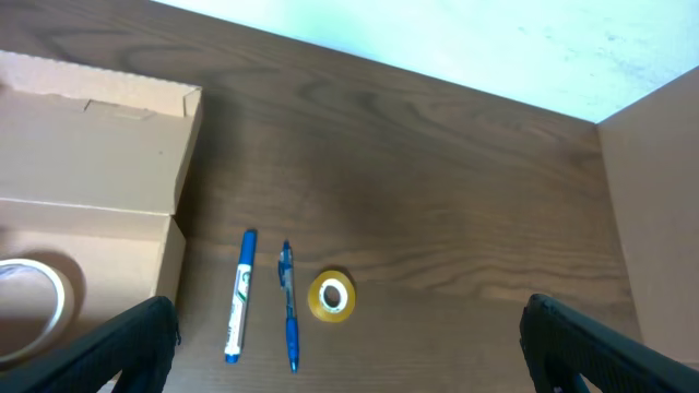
Would a move to the left bring the gripper in line with the blue pen near (285, 258)? Yes or no?
=> yes
How much does the wrist need to advance for the fingertips to be even with the blue pen near (285, 258)? Give it in cm.
=> 28.2
teleop check: sideways distance from claw to the yellow tape roll near (331, 311)? Give it in cm. Count right as positive.
=> -1.9
From the tips of the fingers, how far forward along the approach axis is the yellow tape roll near (331, 311)? Give it in cm.
=> 24.0
Estimate the left/right move needed to align the gripper with the marker near (241, 289). Give it in cm. Use signs: + is right.
=> -11.7
Give the along-axis distance from the fingertip plane to the marker near (241, 289). Give it in cm.
=> 23.8
